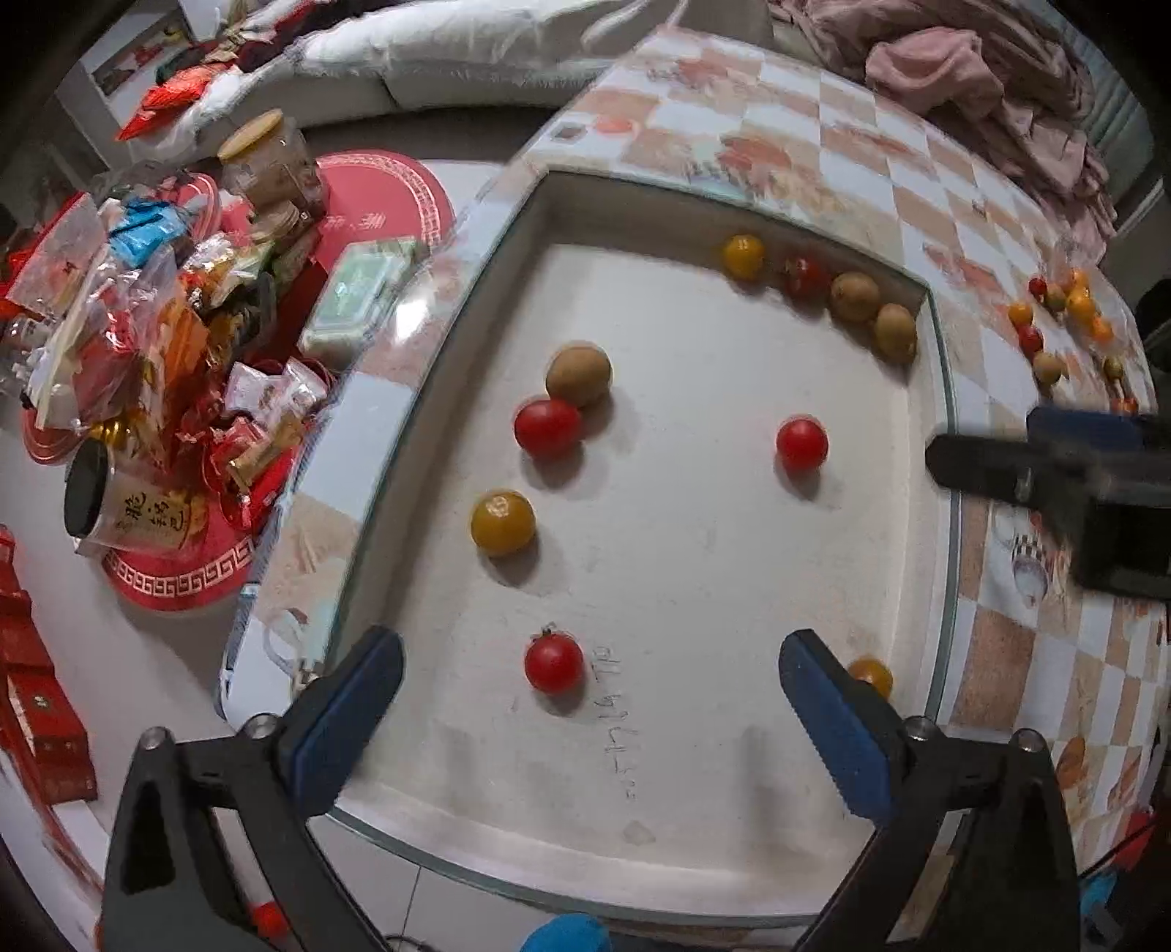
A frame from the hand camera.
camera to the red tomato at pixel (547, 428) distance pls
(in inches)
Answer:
about 6.2 in
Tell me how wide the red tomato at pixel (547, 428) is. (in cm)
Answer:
about 2.4 cm
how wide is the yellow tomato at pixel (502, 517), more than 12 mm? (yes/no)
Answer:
yes
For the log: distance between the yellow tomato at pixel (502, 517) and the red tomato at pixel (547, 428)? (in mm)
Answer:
about 35 mm
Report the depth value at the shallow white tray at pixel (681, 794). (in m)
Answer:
about 0.137 m
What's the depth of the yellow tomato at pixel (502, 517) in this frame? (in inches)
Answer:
about 5.7 in
